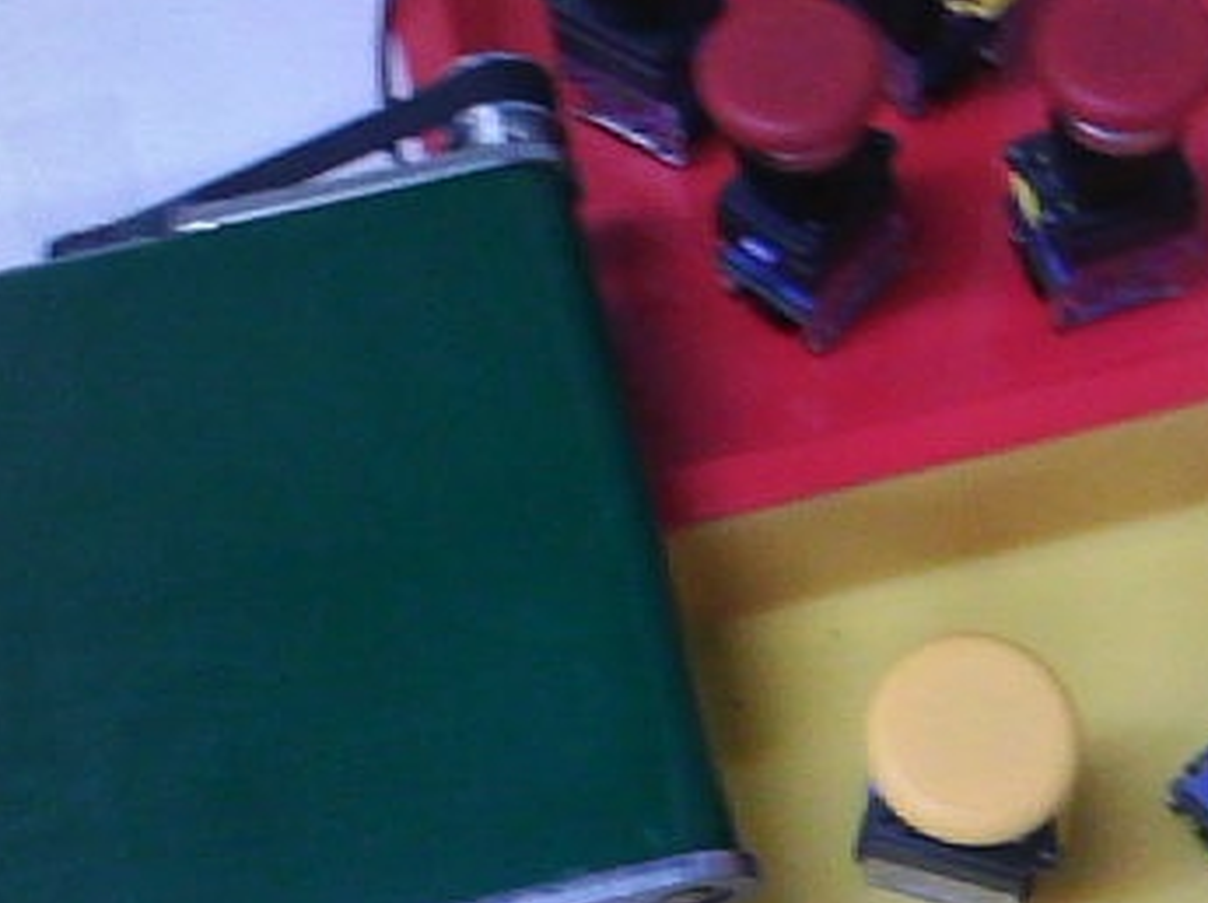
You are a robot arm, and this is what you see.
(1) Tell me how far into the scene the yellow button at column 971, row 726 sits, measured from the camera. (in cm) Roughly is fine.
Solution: 30 centimetres.
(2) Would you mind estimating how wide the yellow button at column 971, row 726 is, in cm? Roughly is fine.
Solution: Approximately 4 centimetres.
